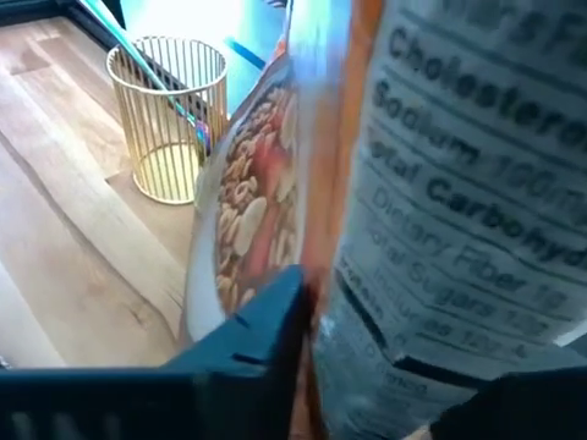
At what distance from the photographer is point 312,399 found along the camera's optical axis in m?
0.080

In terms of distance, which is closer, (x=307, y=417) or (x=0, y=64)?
(x=307, y=417)

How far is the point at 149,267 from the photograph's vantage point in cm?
28.5

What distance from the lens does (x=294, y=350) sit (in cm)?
7.7

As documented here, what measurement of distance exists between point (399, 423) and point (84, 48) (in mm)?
536

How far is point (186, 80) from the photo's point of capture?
299 millimetres

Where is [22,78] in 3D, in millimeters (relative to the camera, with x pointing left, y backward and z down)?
(278, -419, -145)

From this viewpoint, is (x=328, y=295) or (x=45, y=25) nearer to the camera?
(x=328, y=295)

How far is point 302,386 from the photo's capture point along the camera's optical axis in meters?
0.084

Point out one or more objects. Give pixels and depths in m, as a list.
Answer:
- blue handle [147,67]: 0.287 m

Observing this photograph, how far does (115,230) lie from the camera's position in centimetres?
30.3

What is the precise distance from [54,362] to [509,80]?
27.6 cm

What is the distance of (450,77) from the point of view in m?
0.038

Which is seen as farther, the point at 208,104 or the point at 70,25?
the point at 70,25

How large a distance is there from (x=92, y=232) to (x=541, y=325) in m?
0.310

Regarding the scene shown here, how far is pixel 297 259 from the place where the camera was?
0.341 ft

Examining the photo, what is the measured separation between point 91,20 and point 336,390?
567mm

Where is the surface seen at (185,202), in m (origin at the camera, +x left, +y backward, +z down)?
(0.087, -0.323, -0.014)
